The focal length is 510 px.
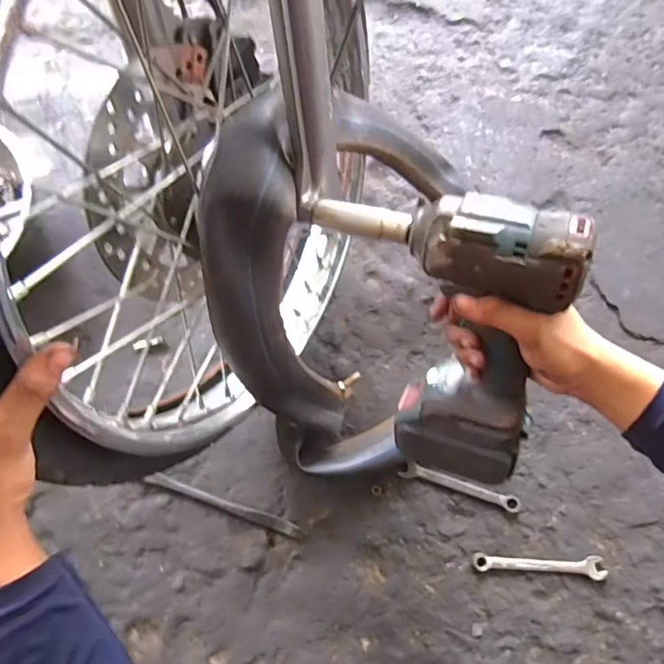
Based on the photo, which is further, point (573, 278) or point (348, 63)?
point (348, 63)

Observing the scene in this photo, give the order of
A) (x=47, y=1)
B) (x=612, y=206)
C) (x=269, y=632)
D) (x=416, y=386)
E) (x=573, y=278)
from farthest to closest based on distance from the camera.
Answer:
1. (x=47, y=1)
2. (x=612, y=206)
3. (x=269, y=632)
4. (x=416, y=386)
5. (x=573, y=278)

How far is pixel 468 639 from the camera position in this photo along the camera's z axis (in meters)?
0.605

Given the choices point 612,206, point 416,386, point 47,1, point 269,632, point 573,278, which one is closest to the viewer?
point 573,278

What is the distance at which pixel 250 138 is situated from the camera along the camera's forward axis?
1.208 ft

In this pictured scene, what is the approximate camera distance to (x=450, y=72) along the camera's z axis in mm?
834

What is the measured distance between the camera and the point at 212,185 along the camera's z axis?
1.187 ft

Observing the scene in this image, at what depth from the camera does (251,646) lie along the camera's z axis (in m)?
0.607

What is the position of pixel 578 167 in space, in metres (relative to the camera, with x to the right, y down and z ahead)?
(0.380, -0.253, 0.784)

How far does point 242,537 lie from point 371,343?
30.2cm

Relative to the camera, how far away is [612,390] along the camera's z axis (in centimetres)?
36.4

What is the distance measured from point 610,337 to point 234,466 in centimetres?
55.3

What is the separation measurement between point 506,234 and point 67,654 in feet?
1.212

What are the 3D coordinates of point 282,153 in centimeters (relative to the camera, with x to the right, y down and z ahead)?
(-3.8, -13.7, 38.9)

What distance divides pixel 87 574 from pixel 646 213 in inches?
35.91

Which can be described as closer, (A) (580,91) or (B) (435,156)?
(B) (435,156)

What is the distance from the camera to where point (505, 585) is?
623 millimetres

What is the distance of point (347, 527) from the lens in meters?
0.643

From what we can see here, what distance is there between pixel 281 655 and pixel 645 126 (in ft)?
3.020

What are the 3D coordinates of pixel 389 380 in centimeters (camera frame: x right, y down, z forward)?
(7.8, 6.5, 69.2)

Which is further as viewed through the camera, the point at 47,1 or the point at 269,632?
the point at 47,1

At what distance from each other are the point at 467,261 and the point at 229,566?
1.619 feet

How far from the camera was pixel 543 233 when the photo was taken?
0.325m
